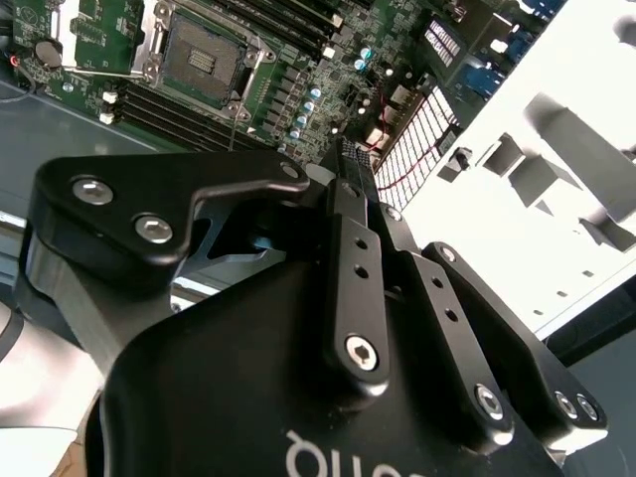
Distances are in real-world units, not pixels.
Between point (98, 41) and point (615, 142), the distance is 0.455m.
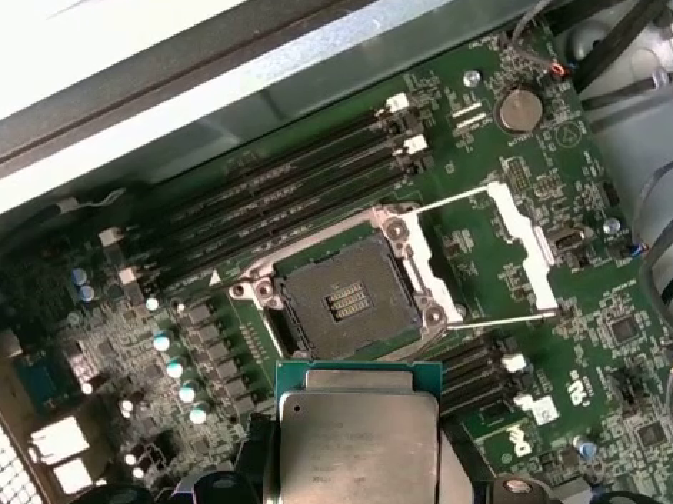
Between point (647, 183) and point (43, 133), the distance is 0.282m.
